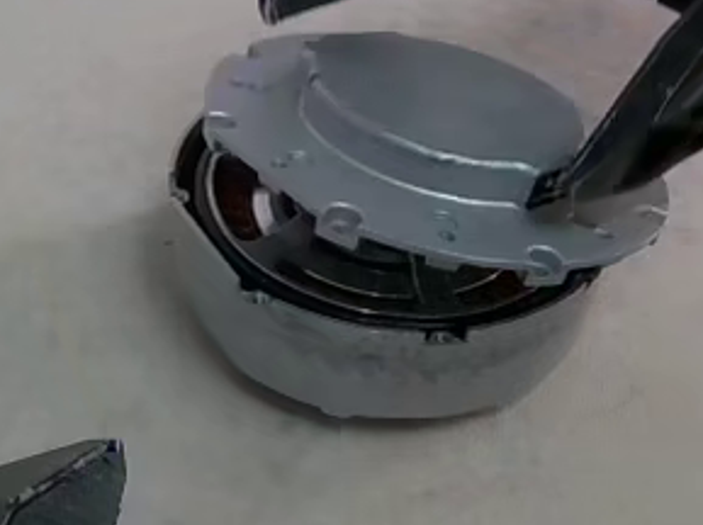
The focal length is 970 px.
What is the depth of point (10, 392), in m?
0.166
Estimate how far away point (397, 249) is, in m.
0.156
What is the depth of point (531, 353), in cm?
16.5
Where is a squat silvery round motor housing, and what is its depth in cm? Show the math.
Location: (370, 268)
Edge pixels: (186, 140), (582, 309)
Apparent size = √((582 - 186)² + (309 - 140)²) = 431 px
Real size ≈ 7.6 cm
Distance from the camera = focal length × real size / apparent size = 970 × 7.6 / 431 = 17.1 cm
